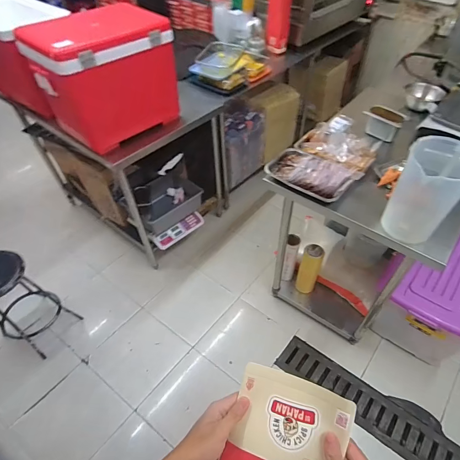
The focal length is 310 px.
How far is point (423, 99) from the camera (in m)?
1.461
